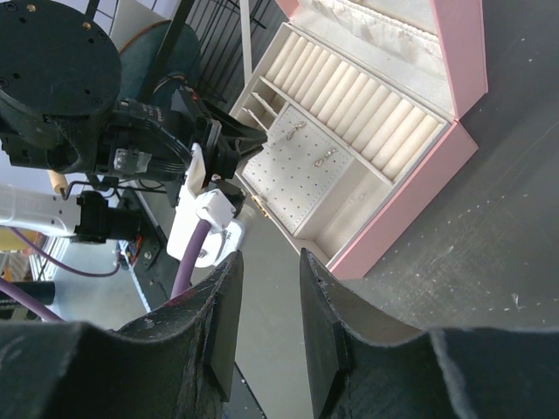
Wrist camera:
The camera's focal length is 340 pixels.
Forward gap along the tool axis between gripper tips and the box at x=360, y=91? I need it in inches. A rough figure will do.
8in

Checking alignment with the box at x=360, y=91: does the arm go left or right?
Right

